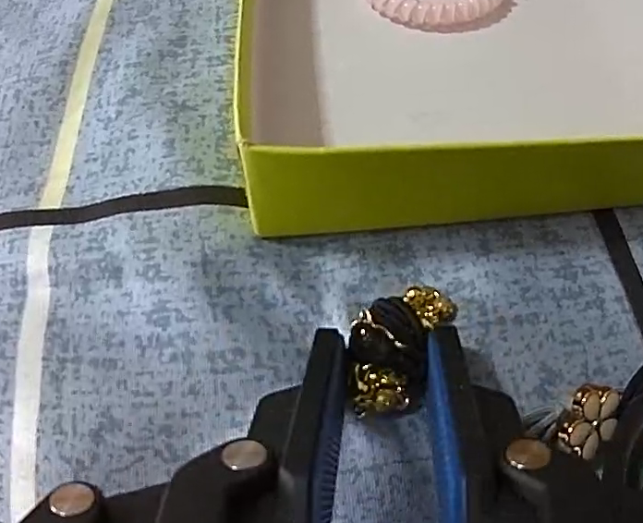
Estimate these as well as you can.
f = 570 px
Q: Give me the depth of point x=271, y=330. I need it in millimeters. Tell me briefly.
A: Its depth is about 131 millimeters.
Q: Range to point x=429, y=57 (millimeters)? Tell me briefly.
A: 173 millimeters, roughly.
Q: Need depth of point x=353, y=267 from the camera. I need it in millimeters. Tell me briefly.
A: It's about 138 millimeters away.
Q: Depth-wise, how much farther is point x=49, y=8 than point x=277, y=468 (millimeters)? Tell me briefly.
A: About 122 millimeters.
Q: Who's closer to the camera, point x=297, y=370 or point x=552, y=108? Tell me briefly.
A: I'd say point x=297, y=370.
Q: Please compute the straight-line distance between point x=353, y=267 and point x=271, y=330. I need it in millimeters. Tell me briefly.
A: Best guess: 25 millimeters.
